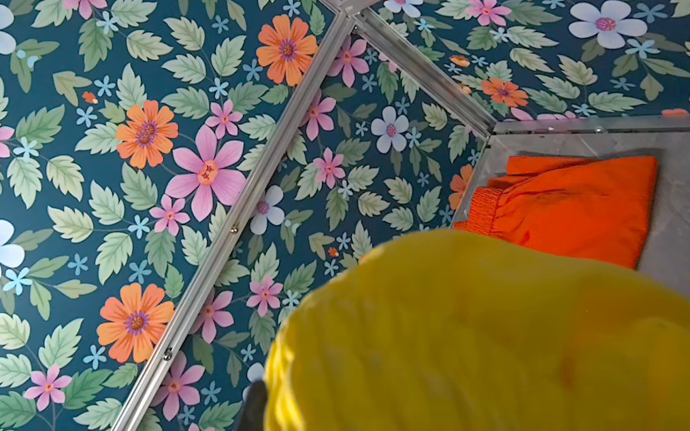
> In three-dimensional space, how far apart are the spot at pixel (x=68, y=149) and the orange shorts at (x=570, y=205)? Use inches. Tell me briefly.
Somewhere around 29.8 inches.
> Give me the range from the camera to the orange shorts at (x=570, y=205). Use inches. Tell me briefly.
The orange shorts at (x=570, y=205) sits about 28.6 inches away.
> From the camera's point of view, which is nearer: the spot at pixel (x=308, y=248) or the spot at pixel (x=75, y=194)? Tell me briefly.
That's the spot at pixel (x=75, y=194).
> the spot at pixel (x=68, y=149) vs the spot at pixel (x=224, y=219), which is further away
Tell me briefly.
My answer is the spot at pixel (x=224, y=219).
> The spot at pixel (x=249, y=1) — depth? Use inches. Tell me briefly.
Estimated at 29.5 inches.
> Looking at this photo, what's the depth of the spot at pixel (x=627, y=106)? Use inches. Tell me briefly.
29.7 inches or so.
